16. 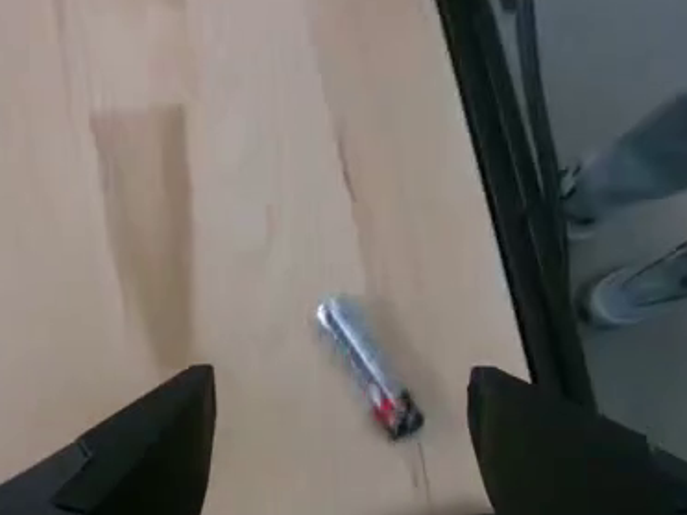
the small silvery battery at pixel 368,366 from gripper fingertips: 3.5 inches
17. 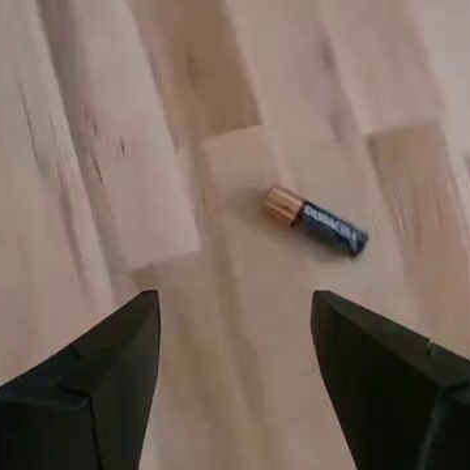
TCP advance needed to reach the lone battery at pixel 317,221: 3.6 inches
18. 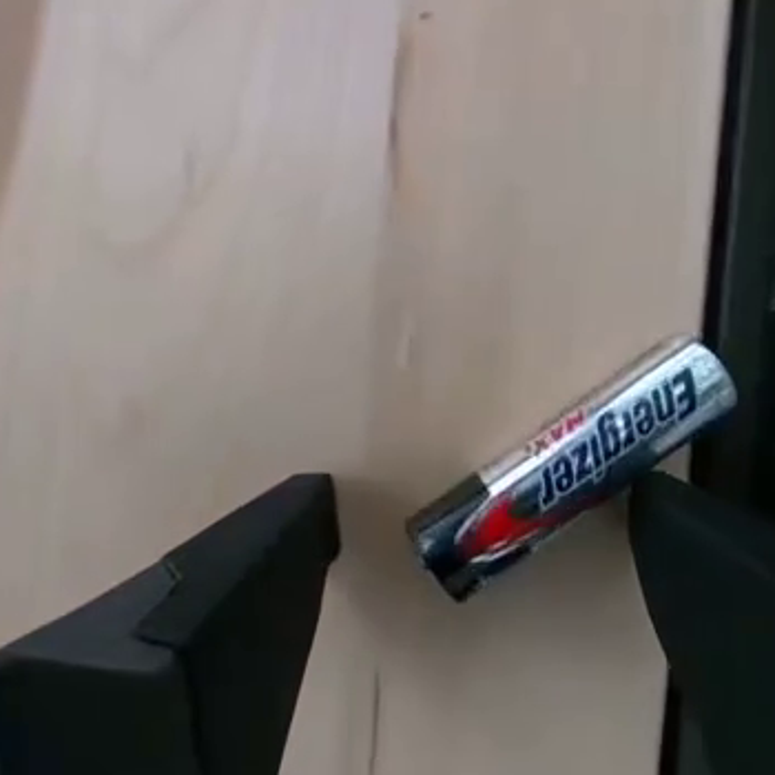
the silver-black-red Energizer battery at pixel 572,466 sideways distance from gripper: right: 0.4 inches
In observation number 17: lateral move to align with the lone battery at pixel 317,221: right: 1.7 inches
